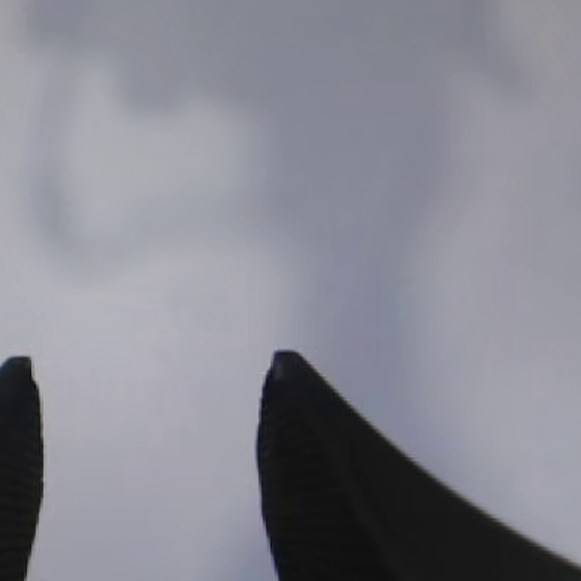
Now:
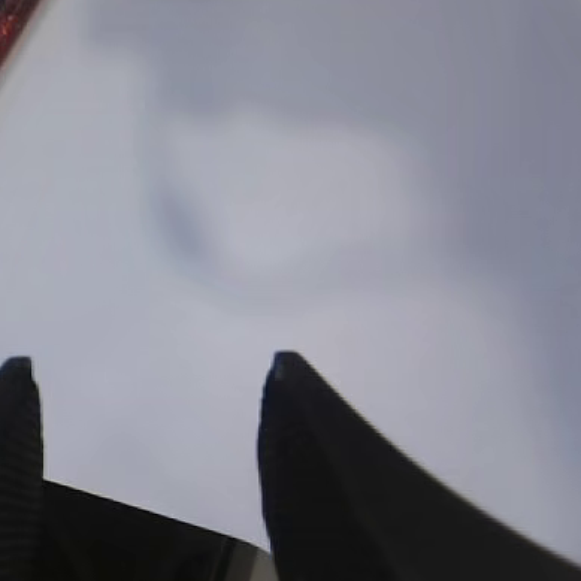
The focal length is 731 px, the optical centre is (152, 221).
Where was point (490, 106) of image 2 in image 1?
[183, 108]
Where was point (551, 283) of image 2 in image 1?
[229, 276]
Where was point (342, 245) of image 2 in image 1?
[46, 232]
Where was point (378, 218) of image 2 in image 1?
[80, 207]
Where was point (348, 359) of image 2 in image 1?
[48, 342]
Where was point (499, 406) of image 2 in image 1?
[181, 389]
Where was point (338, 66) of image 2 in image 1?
[46, 55]
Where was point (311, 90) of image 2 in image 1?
[20, 76]
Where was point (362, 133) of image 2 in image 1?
[67, 124]
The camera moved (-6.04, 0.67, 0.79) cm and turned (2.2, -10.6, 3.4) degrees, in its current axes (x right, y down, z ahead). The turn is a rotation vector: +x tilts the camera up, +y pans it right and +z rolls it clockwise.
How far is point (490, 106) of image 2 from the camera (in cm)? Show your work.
Same point in image 1: (183, 108)
Lens distortion: small
With the camera's turn undone = (183, 108) rotated by (-2.2, 10.6, -3.4) degrees = (314, 128)
Disparity in x = 314 - 490 = -176 px
Pixels from centre = 314 - 152 = 162 px
Depth = (focal length · move right - pixels from centre · move ahead) / disparity = (731 · (-6.04) - 162 · 0.79) / (-176) = (-4415.24 - 127.98) / (-176) = -4543.22 / (-176) = 25.8 cm
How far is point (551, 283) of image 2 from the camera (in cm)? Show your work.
Same point in image 1: (229, 276)
Lens distortion: small
With the camera's turn undone = (229, 276) rotated by (-2.2, 10.6, -3.4) degrees = (375, 298)
Disparity in x = 375 - 551 = -176 px
Pixels from centre = 375 - 152 = 223 px
Depth = (focal length · move right - pixels from centre · move ahead) / disparity = (731 · (-6.04) - 223 · 0.79) / (-176) = (-4415.24 - 176.17) / (-176) = -4591.41 / (-176) = 26.1 cm
